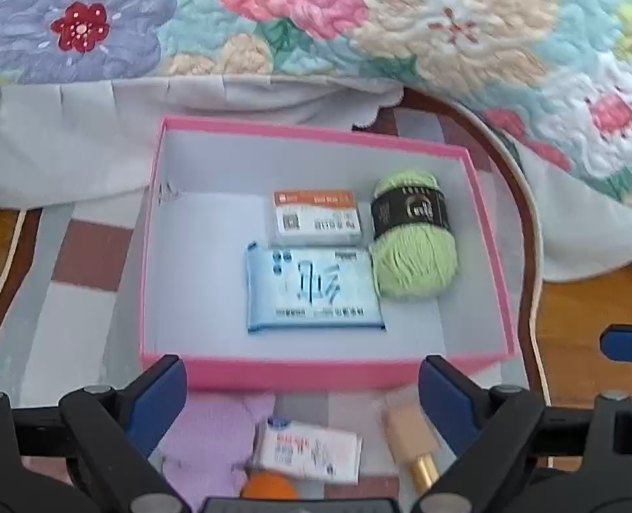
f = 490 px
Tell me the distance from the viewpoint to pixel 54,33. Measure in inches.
Its depth is about 12.3 inches.
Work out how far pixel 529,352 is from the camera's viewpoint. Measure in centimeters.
50.1 centimeters from the camera.
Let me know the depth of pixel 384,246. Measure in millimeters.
434 millimeters, roughly.
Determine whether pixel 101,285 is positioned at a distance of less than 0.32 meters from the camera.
Nope
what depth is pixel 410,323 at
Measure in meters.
Close to 0.468 meters.
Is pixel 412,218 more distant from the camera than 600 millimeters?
Nope
